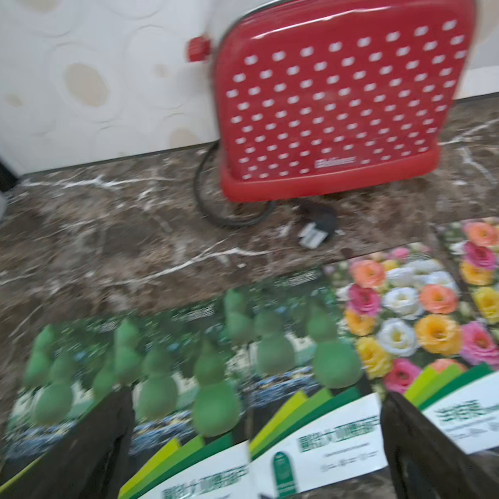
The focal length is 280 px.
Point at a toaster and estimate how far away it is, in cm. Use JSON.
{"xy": [336, 75], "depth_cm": 25.3}
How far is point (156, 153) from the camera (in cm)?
49.5
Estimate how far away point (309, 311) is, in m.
0.285
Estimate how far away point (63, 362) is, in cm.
28.7
